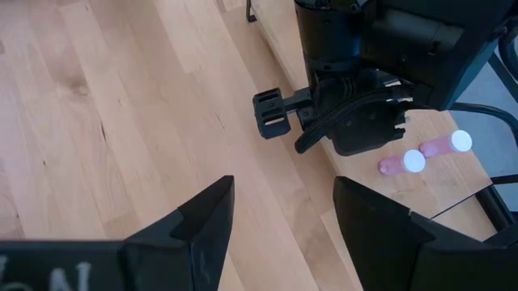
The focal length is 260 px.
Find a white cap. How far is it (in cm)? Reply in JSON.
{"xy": [413, 161], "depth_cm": 30.0}
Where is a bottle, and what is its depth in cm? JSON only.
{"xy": [456, 142], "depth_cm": 31.1}
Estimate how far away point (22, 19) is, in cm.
41.3
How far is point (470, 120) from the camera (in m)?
1.388
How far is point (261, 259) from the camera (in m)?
0.366
